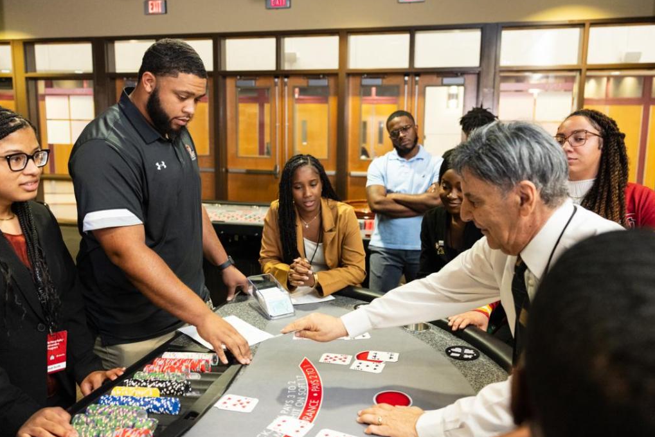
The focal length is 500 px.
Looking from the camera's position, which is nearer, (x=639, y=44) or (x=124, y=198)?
(x=124, y=198)

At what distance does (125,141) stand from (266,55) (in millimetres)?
4633

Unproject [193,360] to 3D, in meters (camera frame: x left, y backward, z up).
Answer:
(0.39, -1.47, -0.41)

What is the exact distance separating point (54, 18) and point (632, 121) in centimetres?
703

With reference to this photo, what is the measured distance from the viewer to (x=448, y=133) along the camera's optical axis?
567cm

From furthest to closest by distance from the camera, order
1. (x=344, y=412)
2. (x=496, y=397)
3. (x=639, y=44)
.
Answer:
(x=639, y=44)
(x=344, y=412)
(x=496, y=397)

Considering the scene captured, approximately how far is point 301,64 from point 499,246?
511 centimetres

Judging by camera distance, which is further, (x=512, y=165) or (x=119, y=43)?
(x=119, y=43)

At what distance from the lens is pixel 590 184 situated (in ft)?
6.63

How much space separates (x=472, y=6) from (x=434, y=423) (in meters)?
5.11

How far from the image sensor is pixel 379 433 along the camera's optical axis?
1.14 meters

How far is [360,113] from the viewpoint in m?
5.83

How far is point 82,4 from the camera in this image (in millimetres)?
6286

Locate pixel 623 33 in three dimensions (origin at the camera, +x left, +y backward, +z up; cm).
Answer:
(-304, -504, 190)

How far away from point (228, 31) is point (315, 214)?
13.5ft

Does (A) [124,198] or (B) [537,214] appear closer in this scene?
(B) [537,214]

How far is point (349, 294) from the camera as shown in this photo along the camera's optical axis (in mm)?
2235

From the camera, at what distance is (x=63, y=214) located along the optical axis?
23.1 feet

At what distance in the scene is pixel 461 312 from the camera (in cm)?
165

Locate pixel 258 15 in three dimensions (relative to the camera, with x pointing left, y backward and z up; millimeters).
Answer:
(801, -5782, 2367)

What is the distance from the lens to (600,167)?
200 centimetres

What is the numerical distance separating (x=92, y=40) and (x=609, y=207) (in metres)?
6.35

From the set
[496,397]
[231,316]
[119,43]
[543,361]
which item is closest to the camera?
[543,361]
